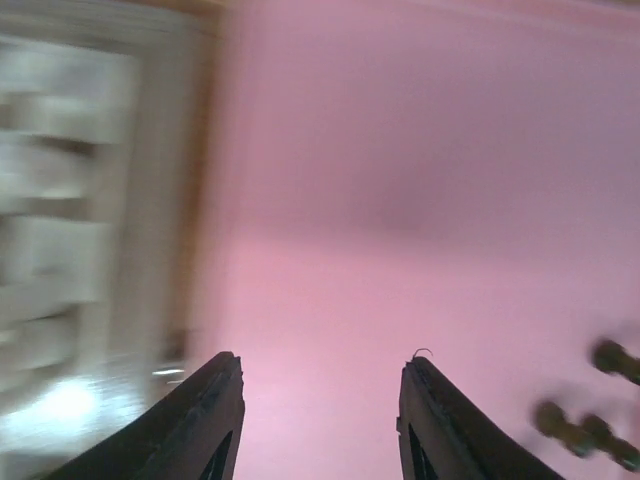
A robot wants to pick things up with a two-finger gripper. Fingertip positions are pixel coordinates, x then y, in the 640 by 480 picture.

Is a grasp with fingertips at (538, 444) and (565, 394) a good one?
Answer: Yes

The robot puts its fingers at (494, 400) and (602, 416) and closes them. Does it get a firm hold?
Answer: No

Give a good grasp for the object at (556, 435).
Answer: [[524, 447], [570, 387]]

